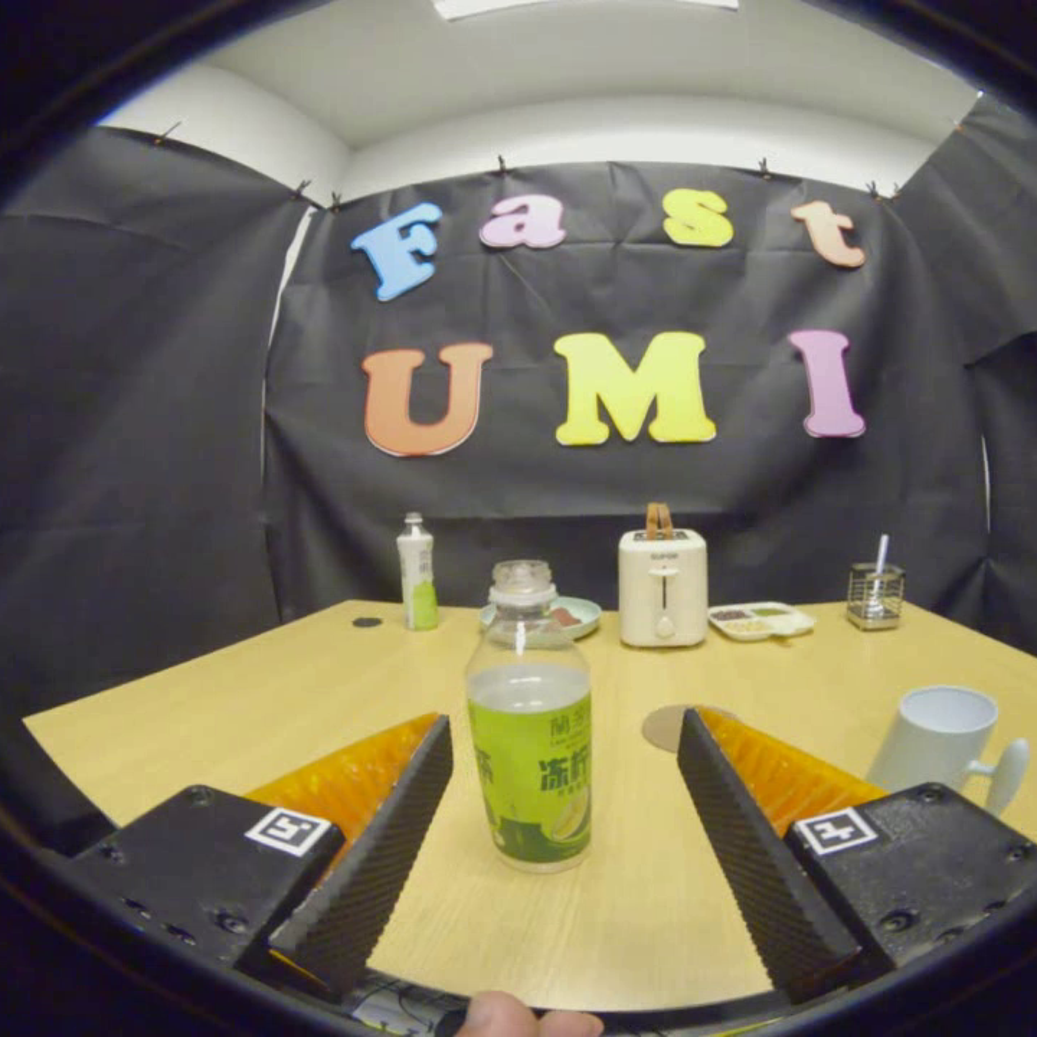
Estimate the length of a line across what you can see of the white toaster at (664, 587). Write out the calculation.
Real span ≈ 11.5 cm
Edge pixels: (620, 587), (706, 587)
Span in the image = 706 - 620 = 86 px
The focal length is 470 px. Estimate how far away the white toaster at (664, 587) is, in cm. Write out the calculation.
Depth = focal length * real span / span in the image = 470 * 11.5 / 86 = 62.8 cm
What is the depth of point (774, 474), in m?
0.87
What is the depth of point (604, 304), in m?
0.89
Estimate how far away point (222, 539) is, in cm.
77.3
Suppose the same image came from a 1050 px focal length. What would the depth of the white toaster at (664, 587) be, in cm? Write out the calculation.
Depth = focal length * real span / span in the image = 1050 * 11.5 / 86 = 140.4 cm
